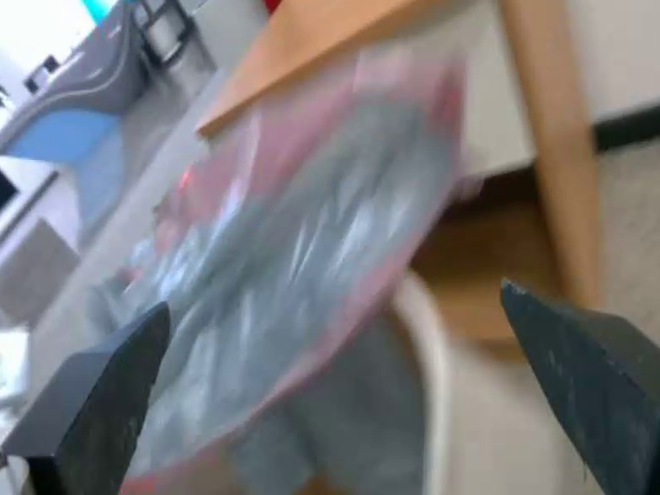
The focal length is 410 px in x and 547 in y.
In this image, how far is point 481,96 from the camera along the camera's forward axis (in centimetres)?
39.6

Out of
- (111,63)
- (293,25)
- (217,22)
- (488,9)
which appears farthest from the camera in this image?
(111,63)

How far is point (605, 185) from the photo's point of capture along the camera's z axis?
2.315 feet

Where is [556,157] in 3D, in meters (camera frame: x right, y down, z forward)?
(0.225, -0.067, 0.424)

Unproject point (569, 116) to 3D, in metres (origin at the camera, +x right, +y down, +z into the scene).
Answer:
(0.291, -0.119, 0.518)

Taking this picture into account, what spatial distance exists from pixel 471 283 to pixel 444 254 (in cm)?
7.6

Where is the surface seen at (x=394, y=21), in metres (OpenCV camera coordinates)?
(0.055, -0.148, 0.365)

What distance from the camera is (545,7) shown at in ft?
1.51

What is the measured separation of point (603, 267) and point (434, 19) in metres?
0.44

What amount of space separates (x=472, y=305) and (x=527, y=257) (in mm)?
95

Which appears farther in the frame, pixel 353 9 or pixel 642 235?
pixel 642 235

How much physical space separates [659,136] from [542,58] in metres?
0.43

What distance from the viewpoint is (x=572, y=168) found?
0.51 meters

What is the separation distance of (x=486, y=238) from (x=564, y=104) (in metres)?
0.22

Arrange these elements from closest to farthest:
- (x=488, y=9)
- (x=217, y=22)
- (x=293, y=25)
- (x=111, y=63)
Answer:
1. (x=488, y=9)
2. (x=293, y=25)
3. (x=217, y=22)
4. (x=111, y=63)

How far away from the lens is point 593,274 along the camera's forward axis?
21.66 inches

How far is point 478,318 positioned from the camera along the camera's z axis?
2.001 feet

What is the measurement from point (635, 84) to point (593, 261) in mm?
258

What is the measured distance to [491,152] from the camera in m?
0.43

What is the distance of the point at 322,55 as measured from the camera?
1.335ft

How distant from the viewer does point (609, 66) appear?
25.94 inches

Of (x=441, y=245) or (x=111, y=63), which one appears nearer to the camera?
(x=441, y=245)
